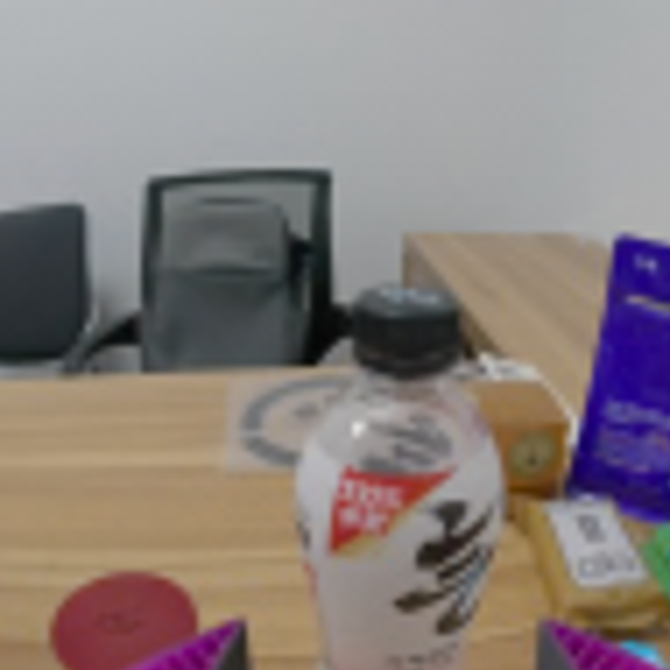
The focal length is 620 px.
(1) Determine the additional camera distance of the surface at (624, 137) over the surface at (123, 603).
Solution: Around 90.2 cm, I think.
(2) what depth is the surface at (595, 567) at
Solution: 30.3 cm.
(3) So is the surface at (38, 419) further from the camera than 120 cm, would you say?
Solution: No.
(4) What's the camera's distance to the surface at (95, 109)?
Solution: The camera is 154.2 cm from the surface at (95, 109).
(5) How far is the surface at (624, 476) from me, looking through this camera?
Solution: I'd say 40.0 cm.
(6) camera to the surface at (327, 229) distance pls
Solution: 130.4 cm.
